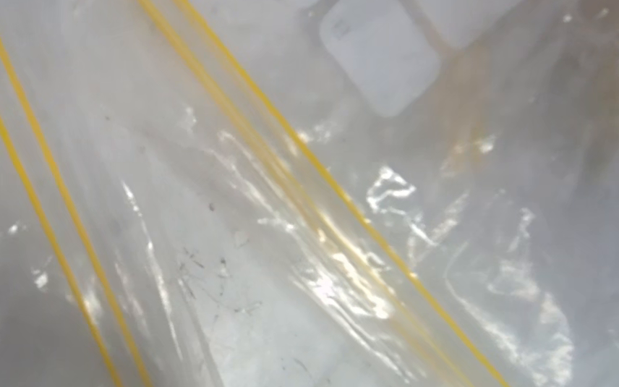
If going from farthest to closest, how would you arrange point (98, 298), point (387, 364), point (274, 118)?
1. point (387, 364)
2. point (274, 118)
3. point (98, 298)

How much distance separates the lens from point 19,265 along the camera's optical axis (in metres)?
0.09

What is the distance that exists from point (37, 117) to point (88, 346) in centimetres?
4.9

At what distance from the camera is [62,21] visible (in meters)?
0.09

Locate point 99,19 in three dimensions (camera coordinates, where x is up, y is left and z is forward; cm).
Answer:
(3.5, 4.4, 9.7)

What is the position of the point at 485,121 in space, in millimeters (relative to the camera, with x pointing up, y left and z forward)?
(17, -42, 152)

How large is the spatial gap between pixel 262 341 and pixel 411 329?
44 mm

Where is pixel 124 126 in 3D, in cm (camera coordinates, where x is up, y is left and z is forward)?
(1.4, 4.0, 10.1)

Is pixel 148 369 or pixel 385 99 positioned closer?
pixel 148 369

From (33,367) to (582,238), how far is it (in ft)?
0.52

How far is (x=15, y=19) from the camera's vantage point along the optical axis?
8.8 cm

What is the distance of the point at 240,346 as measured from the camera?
0.390 ft

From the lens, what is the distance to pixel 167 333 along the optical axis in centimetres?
10.9

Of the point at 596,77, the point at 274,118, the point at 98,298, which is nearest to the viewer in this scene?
the point at 98,298

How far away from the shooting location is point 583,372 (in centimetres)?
18.1

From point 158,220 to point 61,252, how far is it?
0.075 ft

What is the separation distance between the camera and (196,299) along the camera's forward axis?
11.2 centimetres

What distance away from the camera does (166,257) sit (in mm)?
107

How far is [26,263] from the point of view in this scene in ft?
0.30

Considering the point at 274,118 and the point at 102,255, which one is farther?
the point at 274,118

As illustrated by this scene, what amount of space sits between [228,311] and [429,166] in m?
0.06

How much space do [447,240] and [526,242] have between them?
2.7 cm

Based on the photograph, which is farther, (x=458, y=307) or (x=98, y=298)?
(x=458, y=307)
